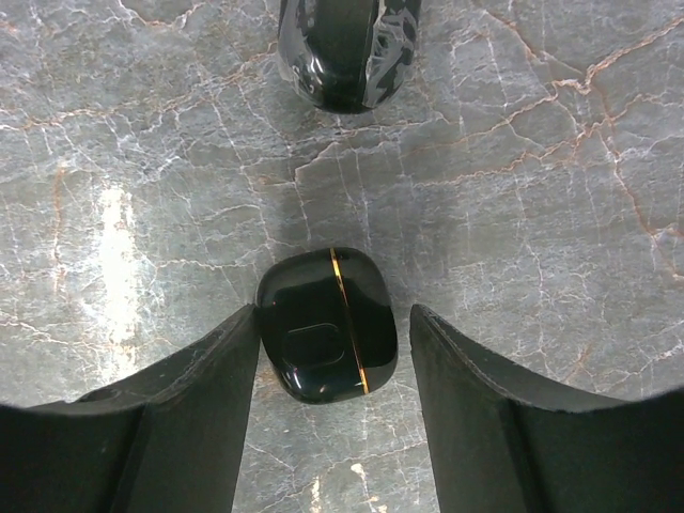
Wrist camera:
Q1. Does the gap between the lens and the spot at (152, 148) exceed 100 mm? (yes/no)
A1. yes

Q2. Does the gap between the lens and the spot at (402, 488) exceed 330 mm? (yes/no)
A2. no

Q3. Does the gap between the lens and the spot at (18, 36) exceed 300 mm? (yes/no)
A3. no

Q4. Does the gap between the lens and the spot at (400, 274) exceed 300 mm? (yes/no)
A4. no

